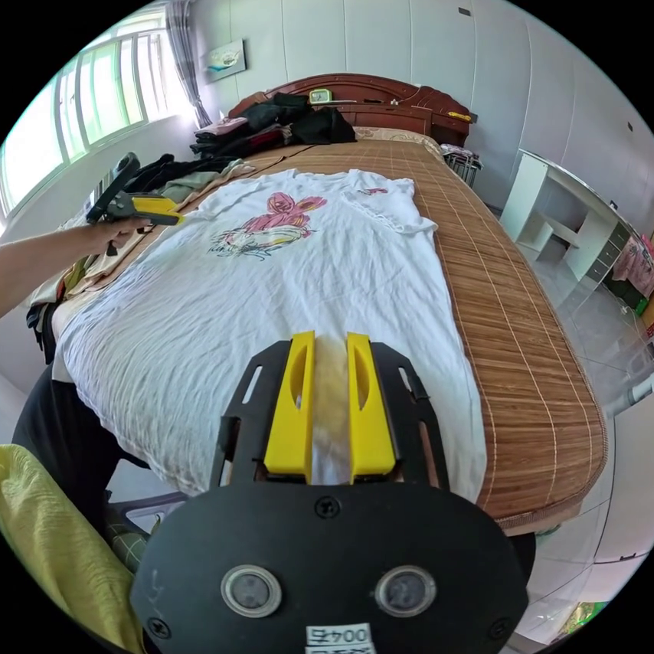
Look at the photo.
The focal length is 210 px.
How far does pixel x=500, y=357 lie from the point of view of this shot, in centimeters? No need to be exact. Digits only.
16
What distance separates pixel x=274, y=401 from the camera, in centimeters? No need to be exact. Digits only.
8
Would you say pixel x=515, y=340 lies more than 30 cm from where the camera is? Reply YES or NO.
NO
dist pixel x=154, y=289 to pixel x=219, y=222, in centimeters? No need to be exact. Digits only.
21
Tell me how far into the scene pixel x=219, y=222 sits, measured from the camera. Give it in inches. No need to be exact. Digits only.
16
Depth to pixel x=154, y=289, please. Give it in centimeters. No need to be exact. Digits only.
26
